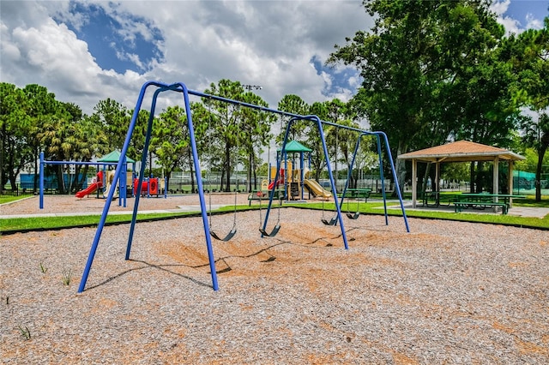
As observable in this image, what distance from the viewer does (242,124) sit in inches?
1230

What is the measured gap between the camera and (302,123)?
35.4 metres

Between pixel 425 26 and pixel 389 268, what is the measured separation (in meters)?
23.0

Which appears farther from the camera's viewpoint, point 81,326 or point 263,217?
point 263,217

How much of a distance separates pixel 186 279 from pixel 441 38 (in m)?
24.0

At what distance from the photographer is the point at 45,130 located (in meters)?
28.5

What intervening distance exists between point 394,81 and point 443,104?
12.1 feet

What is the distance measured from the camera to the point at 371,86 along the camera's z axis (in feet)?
79.7

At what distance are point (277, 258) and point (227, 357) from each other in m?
3.26

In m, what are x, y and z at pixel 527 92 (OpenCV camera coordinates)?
(11.35, -4.03, 15.30)

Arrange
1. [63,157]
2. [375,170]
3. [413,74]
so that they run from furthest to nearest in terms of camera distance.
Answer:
[375,170] → [63,157] → [413,74]

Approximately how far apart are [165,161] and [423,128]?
21903 millimetres

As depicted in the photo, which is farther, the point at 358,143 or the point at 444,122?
the point at 444,122

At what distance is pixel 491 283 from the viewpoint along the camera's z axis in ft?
14.2

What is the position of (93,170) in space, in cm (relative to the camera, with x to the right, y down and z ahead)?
(-2048, -141, 3862)

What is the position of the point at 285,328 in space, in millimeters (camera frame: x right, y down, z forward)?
(91, 1243, 2895)

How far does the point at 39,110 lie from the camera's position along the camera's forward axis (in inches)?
1248

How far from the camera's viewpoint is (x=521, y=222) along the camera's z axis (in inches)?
388

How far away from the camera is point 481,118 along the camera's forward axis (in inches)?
944

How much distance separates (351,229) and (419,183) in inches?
1266

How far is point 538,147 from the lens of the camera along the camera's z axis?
2281 cm

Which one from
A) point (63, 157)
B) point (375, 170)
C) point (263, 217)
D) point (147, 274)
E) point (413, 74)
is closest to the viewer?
point (147, 274)
